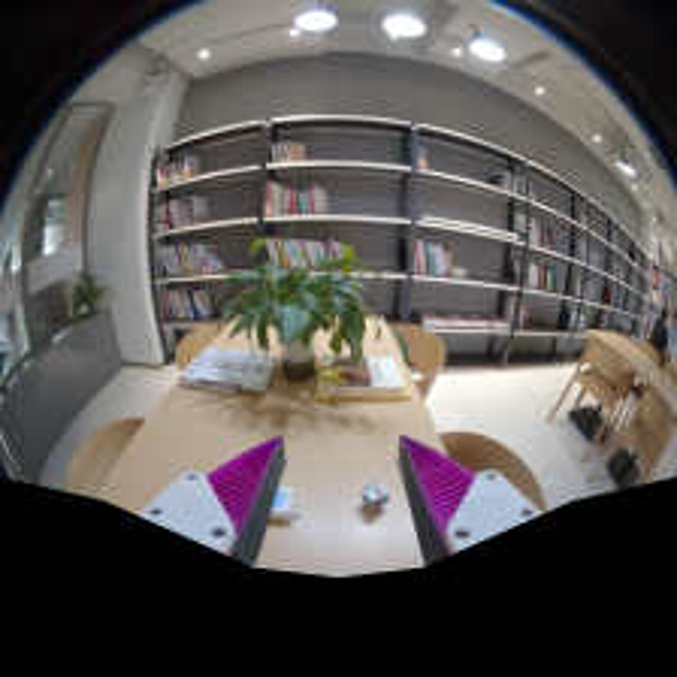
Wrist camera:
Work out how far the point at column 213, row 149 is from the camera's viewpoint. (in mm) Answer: 1656 millimeters.
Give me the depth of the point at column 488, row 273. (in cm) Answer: 212.6 centimeters.
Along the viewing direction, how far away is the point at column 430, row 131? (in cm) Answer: 145.6 centimeters.
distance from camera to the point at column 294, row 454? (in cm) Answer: 46.1 centimeters.
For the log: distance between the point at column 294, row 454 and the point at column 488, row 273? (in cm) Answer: 236.5 centimeters.
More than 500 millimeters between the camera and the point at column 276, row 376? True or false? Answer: True.
